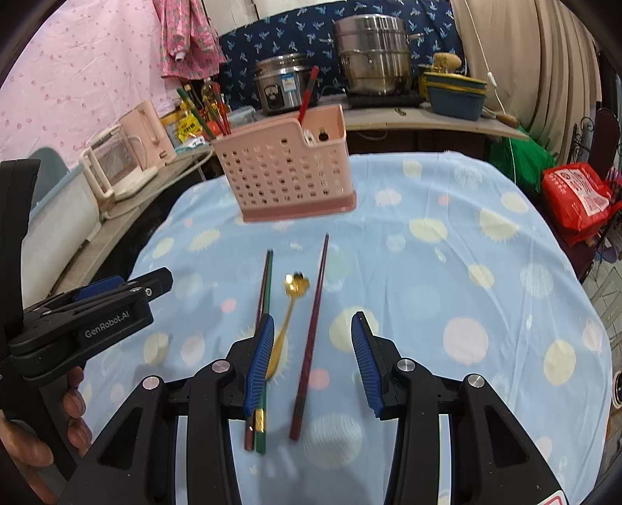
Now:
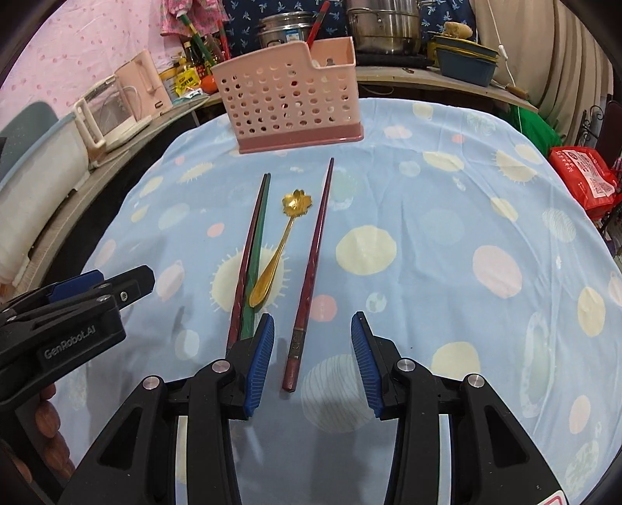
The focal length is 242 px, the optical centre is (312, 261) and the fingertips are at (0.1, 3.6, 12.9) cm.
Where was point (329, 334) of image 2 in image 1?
[325, 398]
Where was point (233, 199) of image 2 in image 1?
[241, 274]
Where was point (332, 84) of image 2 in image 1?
[324, 159]
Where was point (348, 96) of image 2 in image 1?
[340, 169]
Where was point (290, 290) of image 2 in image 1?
[294, 364]
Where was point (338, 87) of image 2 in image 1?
[330, 162]
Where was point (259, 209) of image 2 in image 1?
[265, 286]
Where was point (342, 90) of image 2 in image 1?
[334, 165]
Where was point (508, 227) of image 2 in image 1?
[481, 296]
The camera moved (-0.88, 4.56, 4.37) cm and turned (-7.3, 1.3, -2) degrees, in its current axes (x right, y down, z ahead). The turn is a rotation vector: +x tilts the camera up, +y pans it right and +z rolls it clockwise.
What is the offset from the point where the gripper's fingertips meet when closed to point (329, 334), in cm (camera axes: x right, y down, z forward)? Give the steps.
Match in image 1: (325, 398)
Lens distortion: too large to triangulate
Depth ≈ 14.5 cm
Right of the camera ≈ 1.1 cm
Down from the camera ≈ 4.6 cm
From the fingertips = (right, down, depth) - fingertips = (1.1, 4.6, 14.5) - (0.1, 3.6, 12.9) = (1.0, 1.0, 1.6) cm
Between the fingers? maybe
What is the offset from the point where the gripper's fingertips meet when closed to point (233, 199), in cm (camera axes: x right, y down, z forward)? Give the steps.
Match in image 1: (241, 274)
Lens distortion: too large to triangulate
Depth ≈ 25.2 cm
Right of the camera ≈ -8.9 cm
Down from the camera ≈ -6.9 cm
From the fingertips = (right, down, depth) - fingertips = (-8.9, -6.9, 25.2) - (0.1, 3.6, 12.9) = (-9.0, -10.5, 12.3) cm
Between the fingers? no
